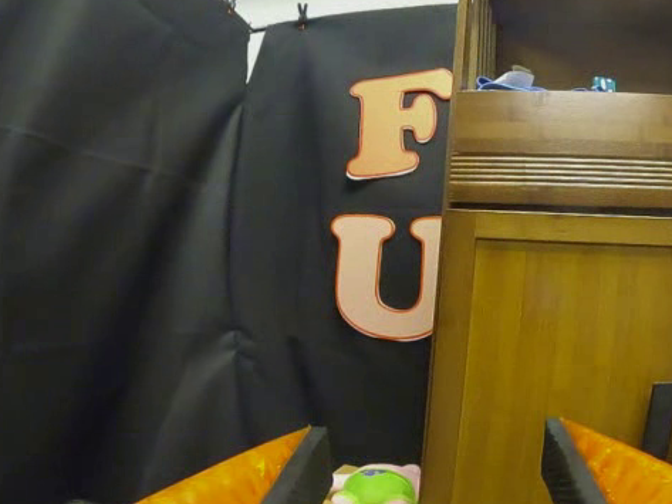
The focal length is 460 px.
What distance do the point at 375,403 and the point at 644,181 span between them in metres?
0.894

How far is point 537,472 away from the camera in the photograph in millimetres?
415

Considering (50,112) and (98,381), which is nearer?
(50,112)

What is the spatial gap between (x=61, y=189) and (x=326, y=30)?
0.982 m

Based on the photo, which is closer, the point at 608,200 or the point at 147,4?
the point at 608,200

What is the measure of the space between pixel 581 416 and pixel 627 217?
24.8 cm

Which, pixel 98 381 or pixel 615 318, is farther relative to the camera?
pixel 98 381

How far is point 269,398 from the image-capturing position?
43.92 inches

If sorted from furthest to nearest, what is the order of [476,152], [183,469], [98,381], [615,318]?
1. [183,469]
2. [98,381]
3. [476,152]
4. [615,318]

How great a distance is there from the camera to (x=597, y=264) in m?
0.411

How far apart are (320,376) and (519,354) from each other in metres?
0.793

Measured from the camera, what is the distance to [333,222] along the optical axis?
1135mm

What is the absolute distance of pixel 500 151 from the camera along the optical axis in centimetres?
46.8

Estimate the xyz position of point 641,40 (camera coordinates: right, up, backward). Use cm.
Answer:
(63.5, 52.2, -71.3)

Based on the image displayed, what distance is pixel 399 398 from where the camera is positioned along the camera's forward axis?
105.5 centimetres

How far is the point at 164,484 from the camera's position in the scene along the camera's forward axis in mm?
843

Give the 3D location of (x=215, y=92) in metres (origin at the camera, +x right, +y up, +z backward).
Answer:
(-0.337, 0.464, -1.111)

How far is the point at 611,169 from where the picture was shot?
41.3cm

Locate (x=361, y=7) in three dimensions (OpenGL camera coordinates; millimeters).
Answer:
(44, 860, -1231)

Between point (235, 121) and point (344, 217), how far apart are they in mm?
444

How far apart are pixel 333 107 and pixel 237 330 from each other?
706 mm

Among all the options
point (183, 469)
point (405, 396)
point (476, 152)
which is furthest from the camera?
point (405, 396)

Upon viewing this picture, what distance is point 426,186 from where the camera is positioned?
1.034m
